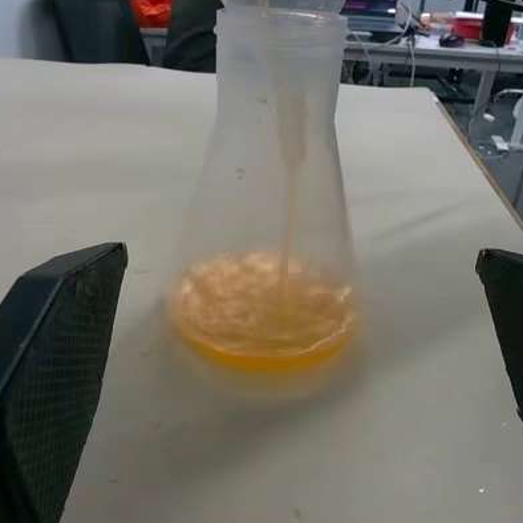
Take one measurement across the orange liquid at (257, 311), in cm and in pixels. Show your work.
Physical size ≈ 8.5 cm
Endpoints: (170, 311), (356, 311)
Apparent size = 356 - 170 = 186 px
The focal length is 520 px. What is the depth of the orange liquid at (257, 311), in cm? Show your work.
Distance from the camera = focal length × physical size / apparent size = 520 × 8.5 / 186 = 23.8 cm
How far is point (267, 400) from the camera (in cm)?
20.0
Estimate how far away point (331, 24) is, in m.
0.16
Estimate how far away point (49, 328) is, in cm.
6.6
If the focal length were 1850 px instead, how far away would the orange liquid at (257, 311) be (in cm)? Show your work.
Distance from the camera = focal length × physical size / apparent size = 1850 × 8.5 / 186 = 84.5 cm
